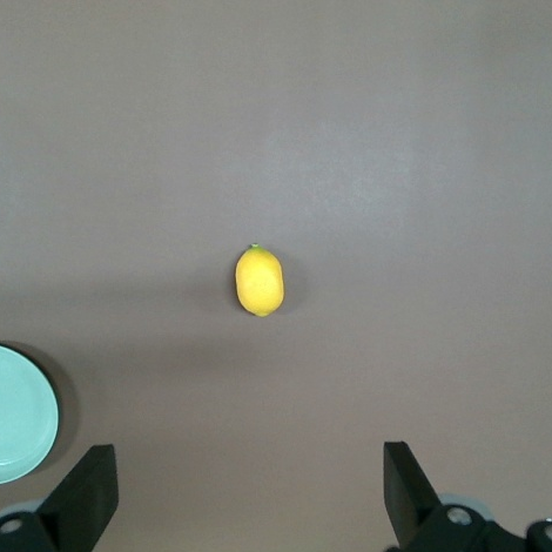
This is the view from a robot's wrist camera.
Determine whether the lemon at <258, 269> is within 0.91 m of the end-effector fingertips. Yes
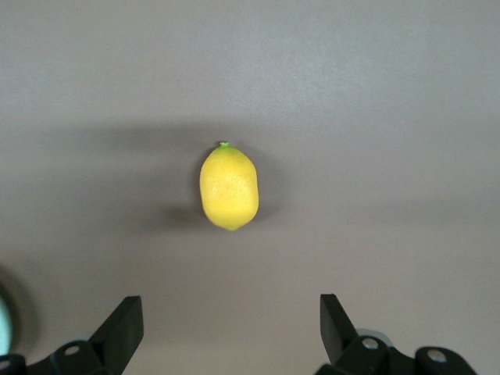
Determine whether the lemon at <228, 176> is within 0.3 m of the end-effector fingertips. Yes
